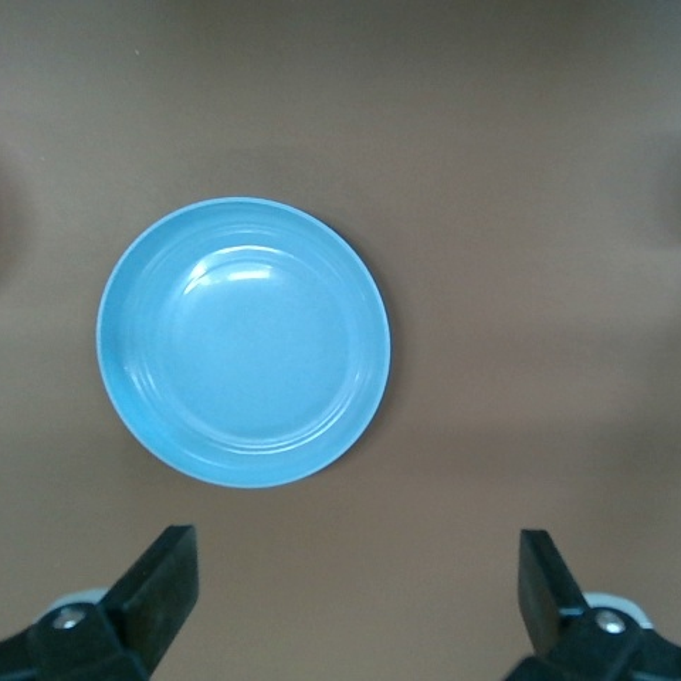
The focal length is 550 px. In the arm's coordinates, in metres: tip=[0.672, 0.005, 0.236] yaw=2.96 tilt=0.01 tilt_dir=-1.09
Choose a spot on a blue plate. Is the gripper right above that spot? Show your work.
Blue plate: at (243, 329)
Going straight down, the gripper lands at: (383, 396)
Offset right in the image ≈ -0.099 m
Offset up in the image ≈ 0.047 m
Image right, in the arm's axes = (cos(yaw), sin(yaw)) = (cos(2.96), sin(2.96)) = (-0.984, 0.181)
Image up, in the arm's axes = (-sin(yaw), cos(yaw)) = (-0.181, -0.984)
Move = offset right · image right + offset up · image up = -0.099 · (-0.984, 0.181) + 0.047 · (-0.181, -0.984) = (0.089, -0.064) m
New position = tip + move = (0.672, 0.005) + (0.089, -0.064) = (0.761, -0.059) m
Distance to move = √(0.089² + (-0.064)²) = 0.110 m
Lined up (within 0.02 m)? 0.110 ≥ 0.02, so no
